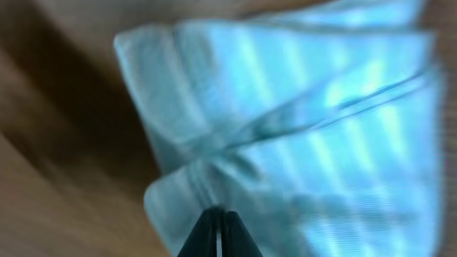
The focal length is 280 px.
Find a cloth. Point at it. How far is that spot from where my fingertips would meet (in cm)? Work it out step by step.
Where the fingertips would meet: at (223, 223), depth ≈ 9.5 cm
Cloth: at (288, 98), depth ≈ 11.7 cm
Forward = object depth - fingertip depth = 11.7 - 9.5 = 2.2 cm
Right of the fingertips ≈ 2.7 cm
Down from the fingertips ≈ -4.3 cm
Straight-line distance = sqrt(forward^2 + right^2 + down^2) = sqrt(2.2^2 + 2.7^2 + (-4.3)^2) = 5.5 cm
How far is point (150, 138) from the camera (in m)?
0.16
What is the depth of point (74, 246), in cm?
27.9
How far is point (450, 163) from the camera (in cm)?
10.9
